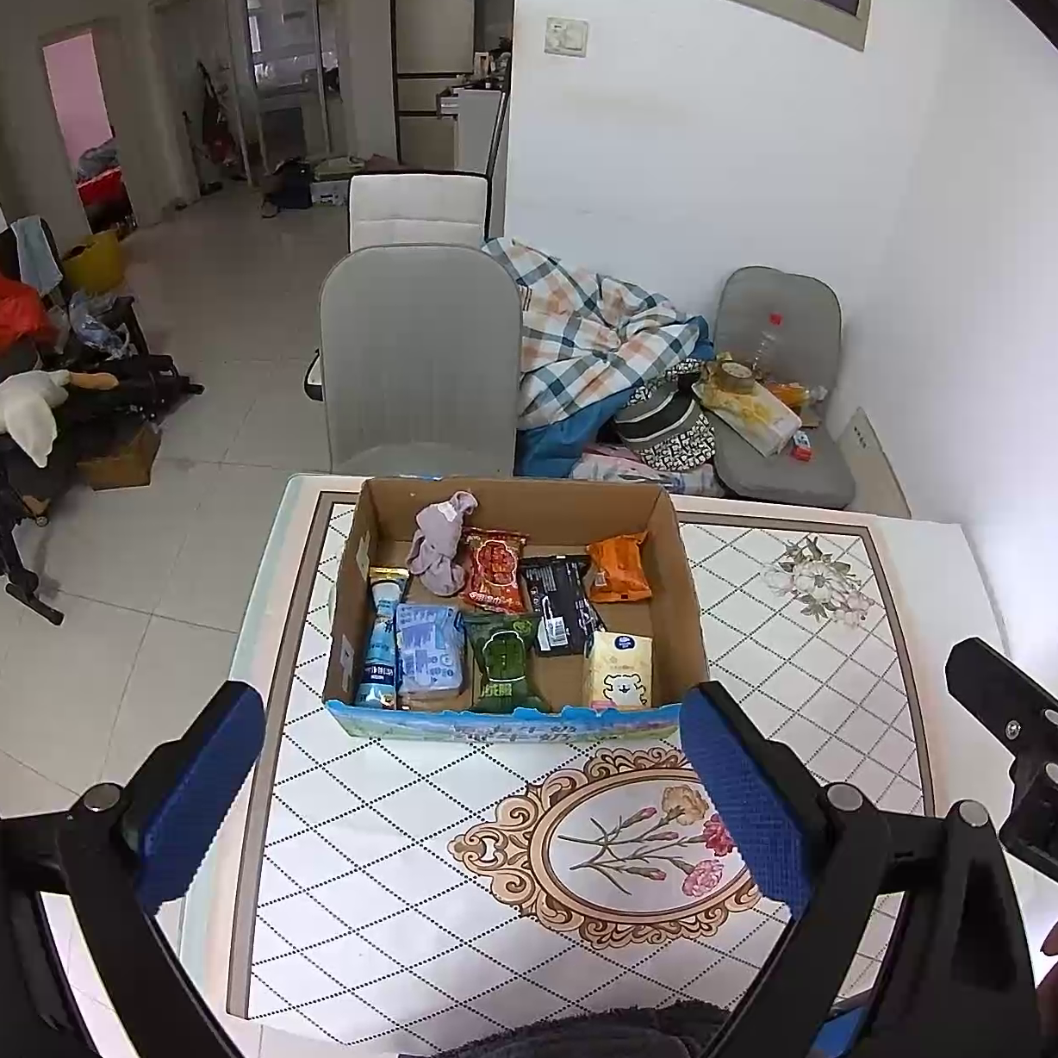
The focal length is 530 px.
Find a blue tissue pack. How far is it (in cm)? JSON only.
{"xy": [431, 650], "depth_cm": 50.1}
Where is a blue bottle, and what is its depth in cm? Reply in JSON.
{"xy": [379, 650], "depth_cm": 51.2}
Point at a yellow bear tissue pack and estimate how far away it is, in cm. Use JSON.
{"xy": [618, 672], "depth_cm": 47.8}
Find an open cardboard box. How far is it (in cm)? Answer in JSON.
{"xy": [681, 611], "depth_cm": 48.8}
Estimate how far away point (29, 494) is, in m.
1.346
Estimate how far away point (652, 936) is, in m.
0.374
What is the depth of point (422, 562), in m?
0.560
